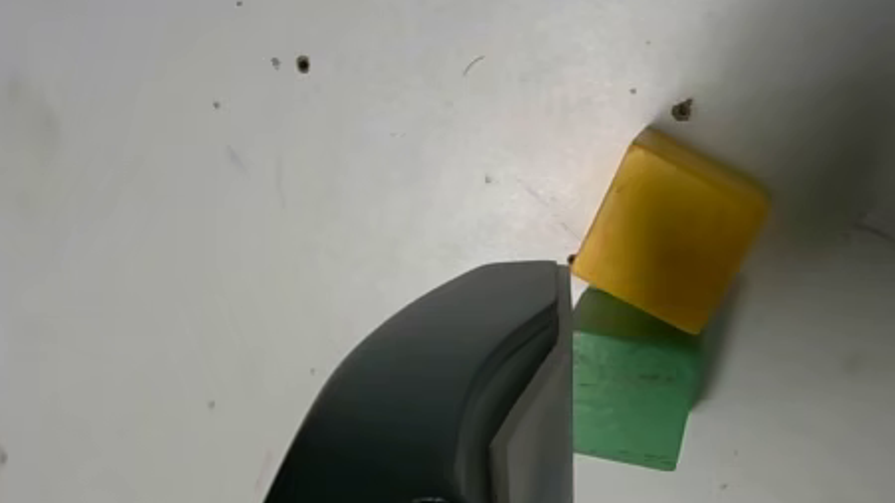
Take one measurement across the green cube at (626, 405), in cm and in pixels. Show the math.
Physical size: about 4.5 cm
Endpoints: (616, 459), (645, 315)
Size in pixels = sqrt((645 - 616)^2 + (459 - 315)^2) = 147 px
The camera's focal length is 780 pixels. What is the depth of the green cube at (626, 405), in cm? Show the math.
Depth = focal length * physical size / size in pixels = 780 * 4.5 / 147 = 23.9 cm
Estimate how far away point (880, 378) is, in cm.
25.2
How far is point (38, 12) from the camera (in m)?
0.262
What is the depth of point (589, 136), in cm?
24.2
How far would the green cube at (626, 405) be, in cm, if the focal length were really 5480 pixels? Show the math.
Depth = focal length * physical size / size in pixels = 5480 * 4.5 / 147 = 167.8 cm
